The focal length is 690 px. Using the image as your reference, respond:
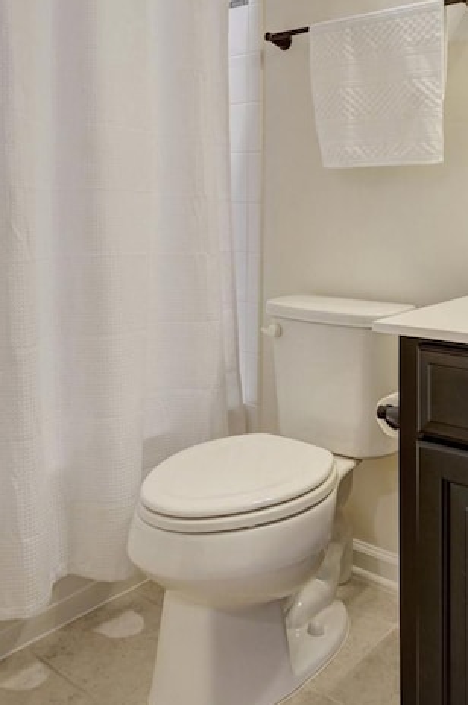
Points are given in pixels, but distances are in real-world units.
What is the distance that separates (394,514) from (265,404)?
492 millimetres

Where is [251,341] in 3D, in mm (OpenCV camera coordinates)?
(57, -47, 2149)

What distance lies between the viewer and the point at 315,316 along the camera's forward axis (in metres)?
1.72

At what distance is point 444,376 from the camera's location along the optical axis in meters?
1.16

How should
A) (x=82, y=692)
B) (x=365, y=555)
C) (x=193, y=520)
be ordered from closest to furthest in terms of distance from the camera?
1. (x=193, y=520)
2. (x=82, y=692)
3. (x=365, y=555)

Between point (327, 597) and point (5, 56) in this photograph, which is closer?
point (5, 56)

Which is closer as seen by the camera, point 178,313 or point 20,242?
point 20,242

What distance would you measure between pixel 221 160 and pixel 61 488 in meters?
0.92

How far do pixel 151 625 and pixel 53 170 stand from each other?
1.14 meters

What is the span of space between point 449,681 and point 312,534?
0.33 metres

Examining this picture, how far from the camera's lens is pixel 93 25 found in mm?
1503

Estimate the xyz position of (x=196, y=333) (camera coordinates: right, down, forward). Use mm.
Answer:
(-96, -62, 1877)

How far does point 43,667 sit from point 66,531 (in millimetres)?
291

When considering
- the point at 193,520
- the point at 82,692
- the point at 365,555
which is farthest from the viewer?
the point at 365,555

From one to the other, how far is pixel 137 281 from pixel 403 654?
3.14ft

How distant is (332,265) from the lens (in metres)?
1.89

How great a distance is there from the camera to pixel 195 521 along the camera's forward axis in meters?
1.36

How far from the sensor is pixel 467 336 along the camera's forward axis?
1.09 metres

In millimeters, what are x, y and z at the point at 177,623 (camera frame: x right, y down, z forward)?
(-109, 531, 1543)

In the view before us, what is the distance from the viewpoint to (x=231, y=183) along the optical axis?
201 centimetres

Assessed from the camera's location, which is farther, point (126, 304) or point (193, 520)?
point (126, 304)

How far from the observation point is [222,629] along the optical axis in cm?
151

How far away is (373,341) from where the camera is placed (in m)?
1.67
